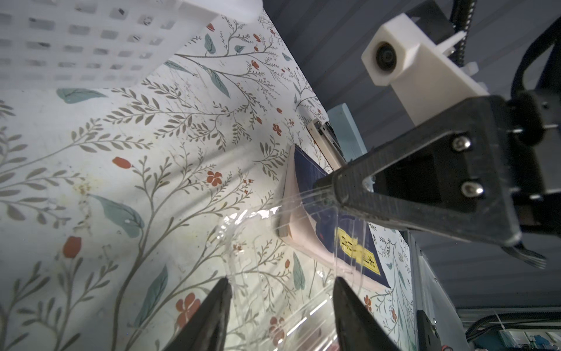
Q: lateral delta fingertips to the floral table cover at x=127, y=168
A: Looks like 9.9 cm to the left.
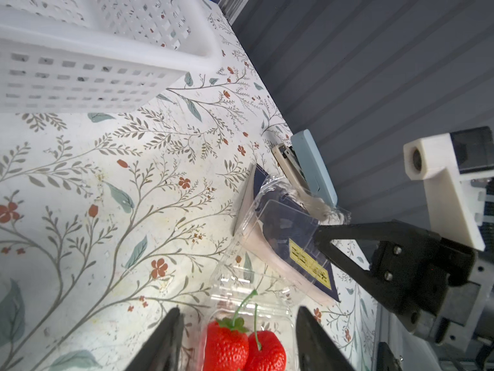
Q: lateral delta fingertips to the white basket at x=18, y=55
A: Looks like 11.3 cm to the left.
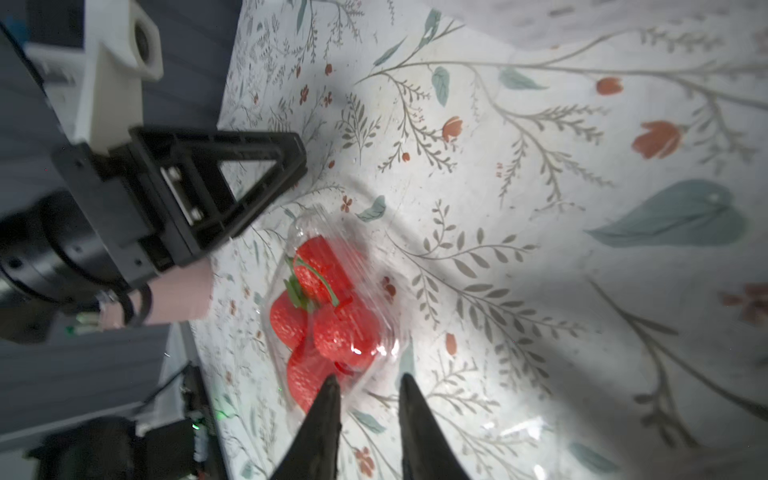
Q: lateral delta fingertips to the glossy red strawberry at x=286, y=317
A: Looks like 5.5 cm to the left.
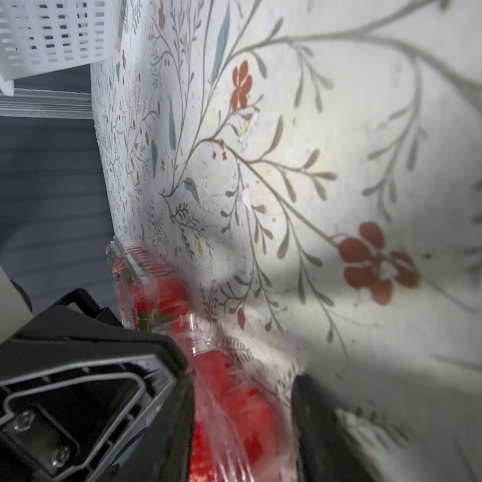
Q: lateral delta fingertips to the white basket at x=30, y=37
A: Looks like 17.8 cm to the left.
